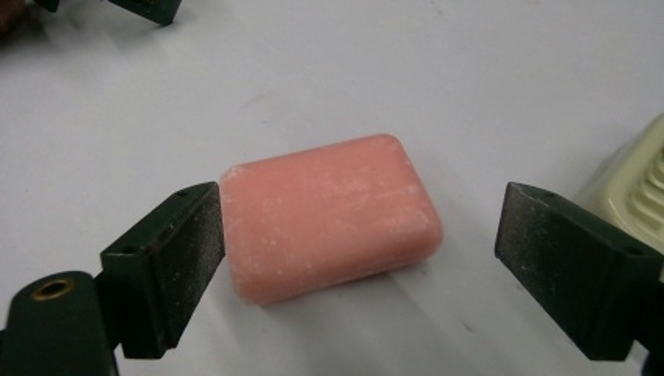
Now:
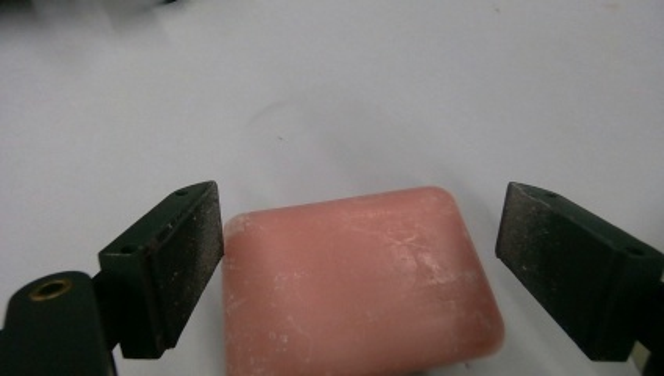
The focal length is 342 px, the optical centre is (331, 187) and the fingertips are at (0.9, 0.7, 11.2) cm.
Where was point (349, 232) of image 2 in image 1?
[318, 169]
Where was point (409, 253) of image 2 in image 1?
[365, 178]
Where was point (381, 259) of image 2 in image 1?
[343, 184]
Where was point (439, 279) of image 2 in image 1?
[388, 193]
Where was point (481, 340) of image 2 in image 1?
[422, 230]
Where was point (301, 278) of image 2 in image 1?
[283, 202]
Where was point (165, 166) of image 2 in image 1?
[170, 153]
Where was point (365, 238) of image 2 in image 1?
[331, 172]
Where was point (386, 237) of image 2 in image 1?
[346, 169]
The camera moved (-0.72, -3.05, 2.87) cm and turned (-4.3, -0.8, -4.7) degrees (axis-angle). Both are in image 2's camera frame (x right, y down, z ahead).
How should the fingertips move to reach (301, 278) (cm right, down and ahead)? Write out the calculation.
Same point in image 1: (283, 202)
Lens distortion: small
Corrected for the turn = (283, 202) rotated by (4.3, 0.8, 4.7) degrees = (288, 173)
Parallax in y = 173 - 278 = -105 px
Pixels from centre = 173 - 187 = -14 px
Depth = (focal length × move down - pixels from centre × move ahead) / parallax = (342 × (-3.05) - (-14) × 2.87) / (-105) = (-1043.1 - (-40.18)) / (-105) = -1002.92 / (-105) = 9.6 cm
Right of the camera = (x - centre x) × depth / focal length = (301 - 331) × 9.6 / 342 = -0.8 cm
Down from the camera = (y - centre y) × depth / focal length = (278 - 187) × 9.6 / 342 = 2.6 cm
Offset = (right, down, depth) - fingertips = (-0.8, 2.6, 9.6) - (0.9, 0.7, 11.2) = (-1.7, 1.9, -1.6) cm
Between the fingers? maybe
